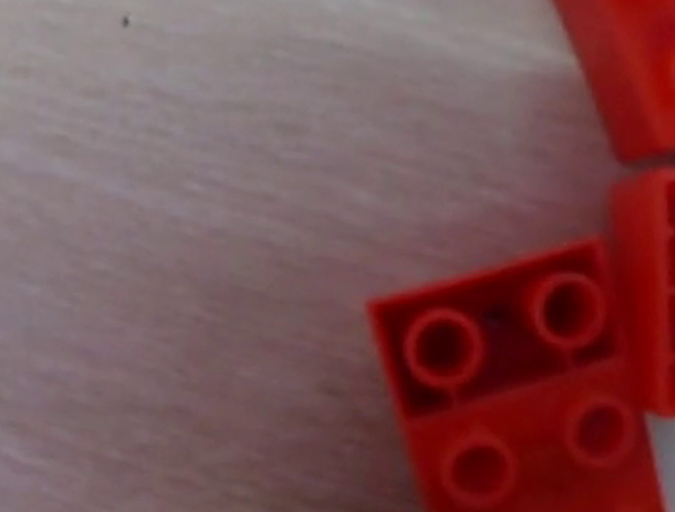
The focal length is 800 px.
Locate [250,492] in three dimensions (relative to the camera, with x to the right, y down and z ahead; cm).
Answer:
(-1.4, 3.5, 11.7)

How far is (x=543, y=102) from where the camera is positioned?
0.380 feet

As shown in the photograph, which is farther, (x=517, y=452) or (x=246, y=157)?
(x=246, y=157)

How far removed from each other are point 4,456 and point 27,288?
0.028 m

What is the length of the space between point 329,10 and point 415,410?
6.0cm

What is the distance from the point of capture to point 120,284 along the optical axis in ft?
0.383

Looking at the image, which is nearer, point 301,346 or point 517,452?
point 517,452

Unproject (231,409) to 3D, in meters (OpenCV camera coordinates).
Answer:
(-0.016, 0.023, 0.117)

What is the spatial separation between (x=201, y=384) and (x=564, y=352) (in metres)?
0.053

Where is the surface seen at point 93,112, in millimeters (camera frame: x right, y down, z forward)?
(-38, -22, 117)

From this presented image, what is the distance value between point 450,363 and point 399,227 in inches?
1.06

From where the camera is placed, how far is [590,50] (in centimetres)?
10.8

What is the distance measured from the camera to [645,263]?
0.313 feet

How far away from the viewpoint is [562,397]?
0.095m

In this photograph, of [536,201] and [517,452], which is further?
[536,201]

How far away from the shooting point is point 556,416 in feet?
0.312

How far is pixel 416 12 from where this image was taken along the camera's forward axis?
0.380 ft

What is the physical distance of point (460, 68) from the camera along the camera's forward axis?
0.380ft

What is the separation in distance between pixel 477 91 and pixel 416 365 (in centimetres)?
4.5

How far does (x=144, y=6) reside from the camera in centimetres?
11.6
